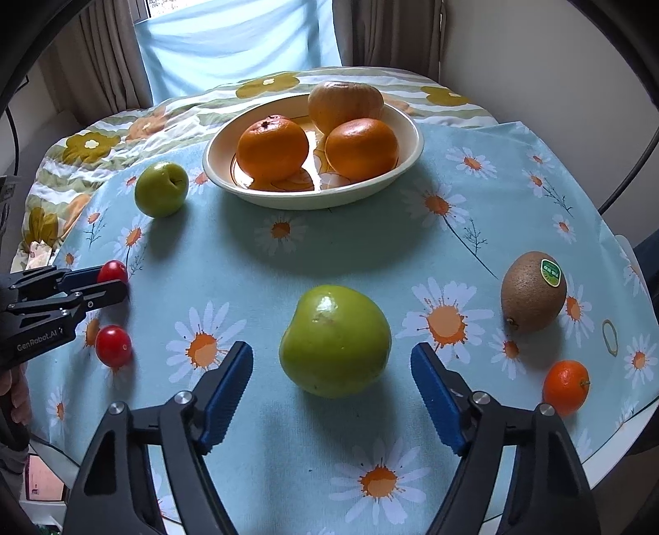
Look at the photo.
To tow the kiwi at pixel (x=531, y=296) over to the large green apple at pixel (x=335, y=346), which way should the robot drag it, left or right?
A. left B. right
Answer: A
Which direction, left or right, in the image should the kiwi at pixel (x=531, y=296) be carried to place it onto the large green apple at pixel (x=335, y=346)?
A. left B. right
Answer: A
